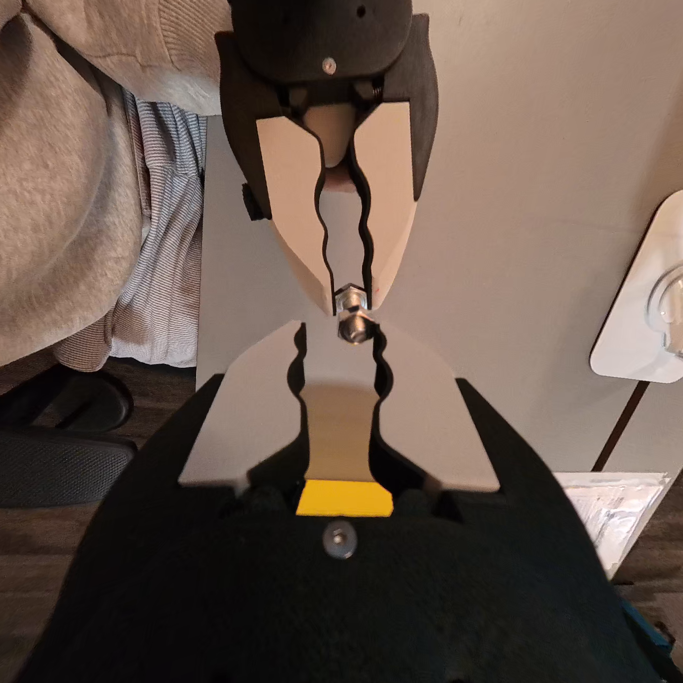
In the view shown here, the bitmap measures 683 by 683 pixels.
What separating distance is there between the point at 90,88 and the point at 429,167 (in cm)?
28.5

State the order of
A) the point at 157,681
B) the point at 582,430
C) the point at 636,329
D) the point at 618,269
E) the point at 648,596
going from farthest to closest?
the point at 648,596 > the point at 582,430 > the point at 636,329 > the point at 618,269 > the point at 157,681

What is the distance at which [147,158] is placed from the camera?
28.2 centimetres

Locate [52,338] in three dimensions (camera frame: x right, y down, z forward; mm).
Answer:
(-219, -3, 216)

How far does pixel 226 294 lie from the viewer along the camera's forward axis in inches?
11.42

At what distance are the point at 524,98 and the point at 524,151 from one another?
44 millimetres

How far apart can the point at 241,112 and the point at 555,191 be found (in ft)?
1.078

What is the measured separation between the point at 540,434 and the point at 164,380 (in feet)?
3.688

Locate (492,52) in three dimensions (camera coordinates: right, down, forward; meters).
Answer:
(0.135, -0.258, 0.256)

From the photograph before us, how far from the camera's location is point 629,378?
0.398 metres

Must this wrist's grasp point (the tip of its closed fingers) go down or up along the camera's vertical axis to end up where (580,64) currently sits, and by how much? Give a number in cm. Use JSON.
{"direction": "up", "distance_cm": 25.2}

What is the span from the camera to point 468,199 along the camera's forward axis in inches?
11.58

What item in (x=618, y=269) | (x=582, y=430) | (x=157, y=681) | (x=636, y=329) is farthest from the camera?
(x=582, y=430)

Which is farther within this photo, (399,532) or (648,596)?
(648,596)

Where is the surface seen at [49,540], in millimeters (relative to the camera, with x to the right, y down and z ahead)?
(-1223, 833, 1202)

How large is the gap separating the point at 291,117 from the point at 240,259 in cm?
17.3

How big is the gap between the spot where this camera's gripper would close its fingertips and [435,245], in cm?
21.1

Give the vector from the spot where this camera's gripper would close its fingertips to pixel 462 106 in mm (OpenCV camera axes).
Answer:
(113, -212, 121)

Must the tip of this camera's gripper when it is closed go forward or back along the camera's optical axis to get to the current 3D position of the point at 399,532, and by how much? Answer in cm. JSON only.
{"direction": "back", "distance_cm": 9.4}

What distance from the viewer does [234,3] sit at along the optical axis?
113 mm

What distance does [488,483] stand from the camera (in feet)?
0.210

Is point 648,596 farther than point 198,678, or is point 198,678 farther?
point 648,596

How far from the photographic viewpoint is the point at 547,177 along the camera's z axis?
29.8cm

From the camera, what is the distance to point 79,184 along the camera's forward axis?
20.8 centimetres

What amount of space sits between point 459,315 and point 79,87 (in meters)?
0.385

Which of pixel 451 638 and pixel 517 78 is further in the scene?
pixel 517 78

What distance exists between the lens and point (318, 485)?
1.198 feet
